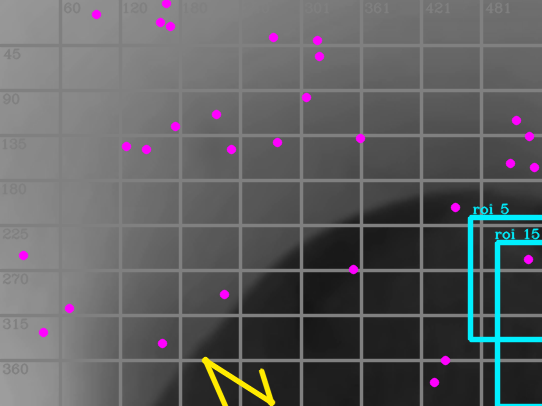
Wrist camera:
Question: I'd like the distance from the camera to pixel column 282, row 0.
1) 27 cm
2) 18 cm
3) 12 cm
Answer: 3) 12 cm

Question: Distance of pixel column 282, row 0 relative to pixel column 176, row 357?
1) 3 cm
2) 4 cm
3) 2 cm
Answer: 2) 4 cm

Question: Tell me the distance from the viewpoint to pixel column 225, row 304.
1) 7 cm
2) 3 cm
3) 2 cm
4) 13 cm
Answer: 4) 13 cm

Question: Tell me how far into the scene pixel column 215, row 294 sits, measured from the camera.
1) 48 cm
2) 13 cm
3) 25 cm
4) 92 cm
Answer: 2) 13 cm

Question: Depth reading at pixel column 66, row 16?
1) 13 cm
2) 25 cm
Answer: 1) 13 cm

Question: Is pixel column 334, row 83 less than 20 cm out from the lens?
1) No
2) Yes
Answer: 2) Yes

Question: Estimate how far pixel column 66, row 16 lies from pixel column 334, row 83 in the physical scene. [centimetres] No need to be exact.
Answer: 3 cm

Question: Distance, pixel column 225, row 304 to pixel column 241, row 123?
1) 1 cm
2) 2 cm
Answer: 2) 2 cm

